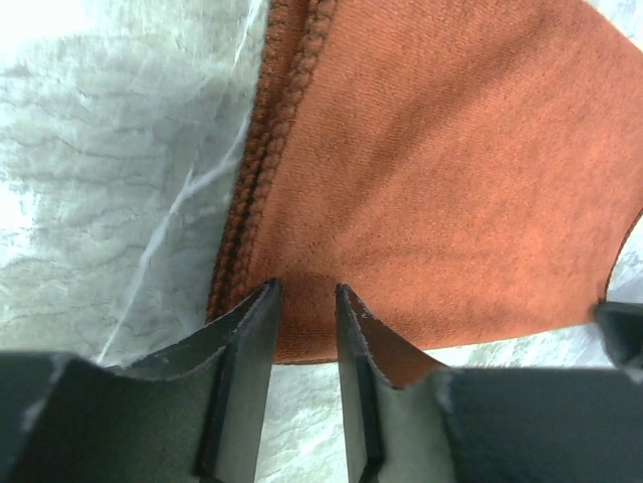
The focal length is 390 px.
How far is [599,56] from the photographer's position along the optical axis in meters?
0.20

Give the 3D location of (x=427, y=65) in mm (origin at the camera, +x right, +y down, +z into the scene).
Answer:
(41, -68, 150)

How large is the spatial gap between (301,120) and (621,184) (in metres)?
0.24

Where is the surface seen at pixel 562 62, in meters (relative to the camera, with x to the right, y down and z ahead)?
(0.115, -0.086, 0.185)

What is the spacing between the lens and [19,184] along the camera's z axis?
0.338ft

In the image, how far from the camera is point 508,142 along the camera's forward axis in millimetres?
187

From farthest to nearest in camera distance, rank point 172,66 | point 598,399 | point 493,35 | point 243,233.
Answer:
point 493,35
point 243,233
point 172,66
point 598,399

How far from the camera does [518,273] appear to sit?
233 millimetres

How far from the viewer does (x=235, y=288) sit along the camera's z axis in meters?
0.14

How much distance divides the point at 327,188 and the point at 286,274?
3.6 cm

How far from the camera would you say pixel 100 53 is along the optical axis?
0.10m

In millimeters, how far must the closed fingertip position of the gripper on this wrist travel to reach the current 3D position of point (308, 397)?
68

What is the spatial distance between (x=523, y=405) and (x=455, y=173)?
0.520 feet

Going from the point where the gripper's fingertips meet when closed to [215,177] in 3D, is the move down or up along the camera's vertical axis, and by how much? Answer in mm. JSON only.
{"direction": "up", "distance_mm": 39}

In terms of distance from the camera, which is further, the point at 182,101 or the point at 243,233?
the point at 243,233

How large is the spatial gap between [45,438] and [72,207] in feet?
0.32

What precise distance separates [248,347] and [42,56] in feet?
0.29

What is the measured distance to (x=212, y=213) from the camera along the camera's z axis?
0.435 feet

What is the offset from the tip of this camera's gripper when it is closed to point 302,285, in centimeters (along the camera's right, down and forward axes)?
(-0.1, -0.1, 1.0)

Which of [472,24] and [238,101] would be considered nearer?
[238,101]

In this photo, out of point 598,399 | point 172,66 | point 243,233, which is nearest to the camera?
point 598,399

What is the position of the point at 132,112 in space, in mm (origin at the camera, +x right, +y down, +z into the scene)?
(-53, -37, 111)

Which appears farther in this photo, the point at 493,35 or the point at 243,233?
the point at 493,35

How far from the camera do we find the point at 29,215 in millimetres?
106

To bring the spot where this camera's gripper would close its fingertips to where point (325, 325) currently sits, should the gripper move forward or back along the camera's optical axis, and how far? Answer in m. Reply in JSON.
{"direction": "forward", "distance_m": 0.022}

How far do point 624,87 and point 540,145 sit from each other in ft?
0.22

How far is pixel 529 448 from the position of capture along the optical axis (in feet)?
0.10
